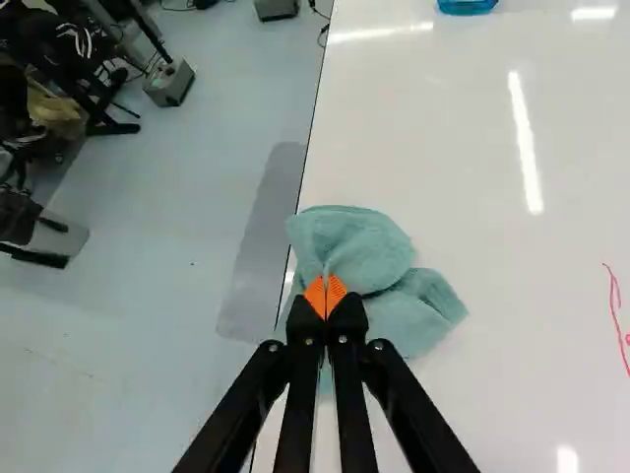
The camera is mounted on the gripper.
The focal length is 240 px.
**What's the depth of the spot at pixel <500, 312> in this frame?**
0.236 metres

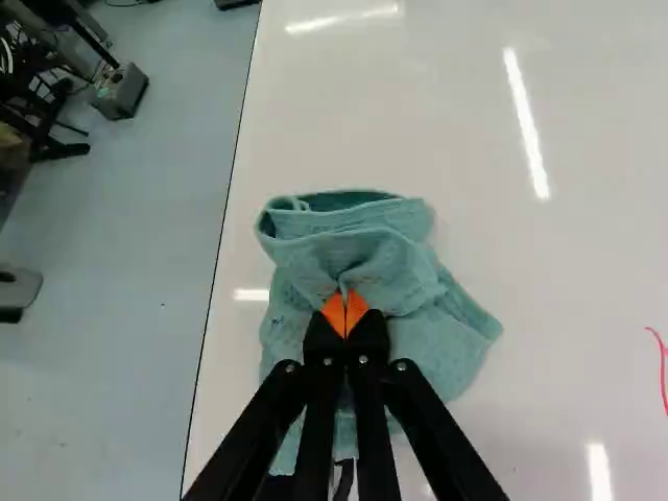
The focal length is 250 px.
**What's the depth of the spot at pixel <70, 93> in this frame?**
1.971 metres

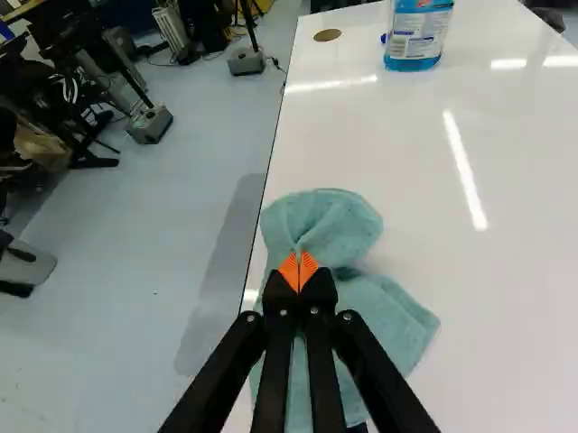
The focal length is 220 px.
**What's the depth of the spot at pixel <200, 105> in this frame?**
2.082 metres

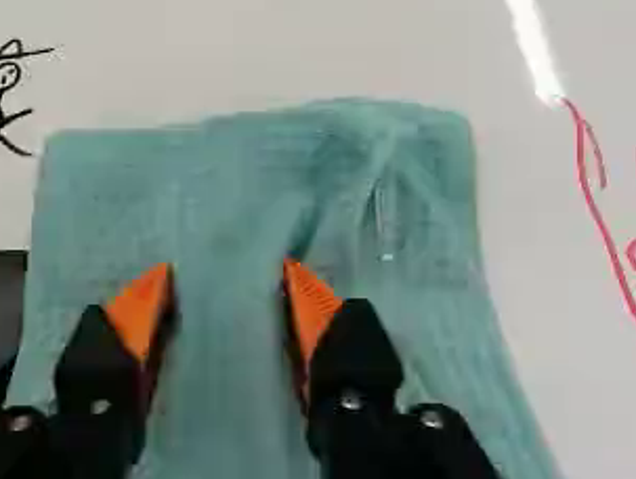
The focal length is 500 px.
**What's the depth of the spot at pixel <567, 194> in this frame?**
0.218 metres

